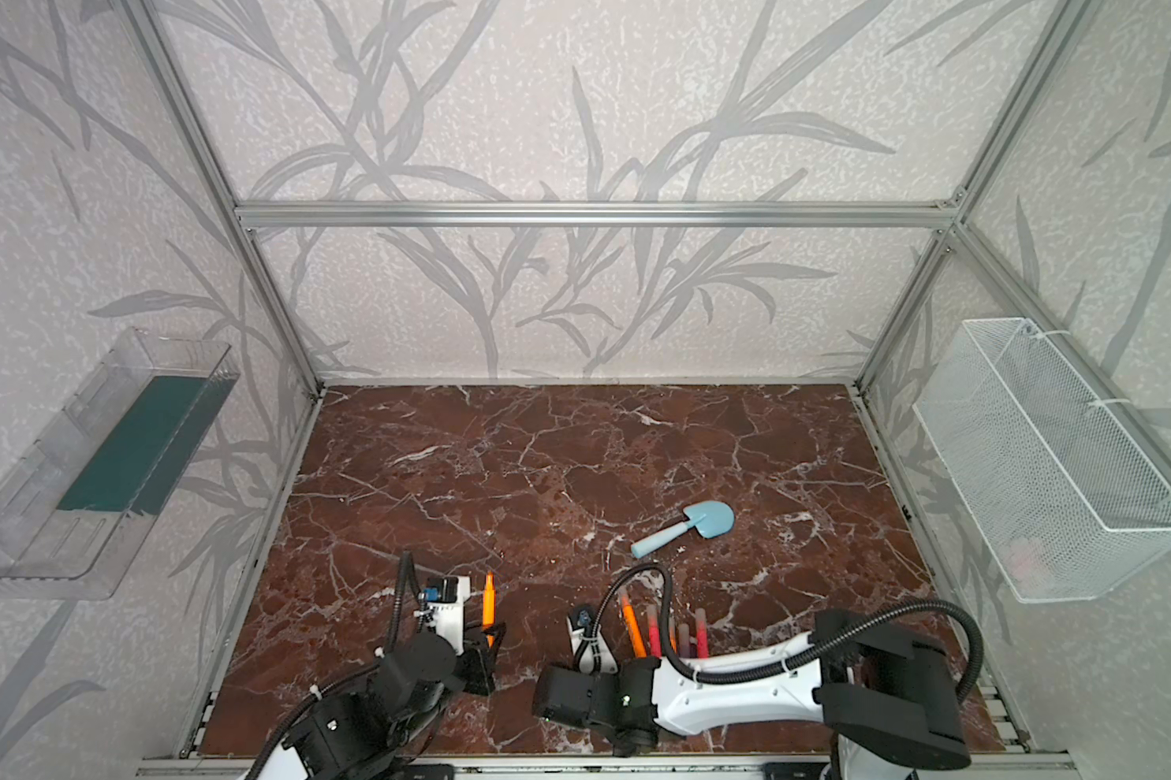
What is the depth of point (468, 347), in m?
1.212
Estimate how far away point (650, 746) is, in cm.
58.2
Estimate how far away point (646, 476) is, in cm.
109.4
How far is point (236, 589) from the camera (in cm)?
99.5
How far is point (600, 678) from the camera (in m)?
0.649
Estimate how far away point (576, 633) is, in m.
0.760
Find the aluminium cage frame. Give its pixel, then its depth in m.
(616, 778), 0.779 m
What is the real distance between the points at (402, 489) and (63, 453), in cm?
49.7
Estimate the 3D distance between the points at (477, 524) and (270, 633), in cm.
35.9
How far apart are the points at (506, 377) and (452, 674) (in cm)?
72.2
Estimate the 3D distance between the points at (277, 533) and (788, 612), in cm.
86.8
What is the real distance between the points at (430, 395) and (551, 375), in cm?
26.4
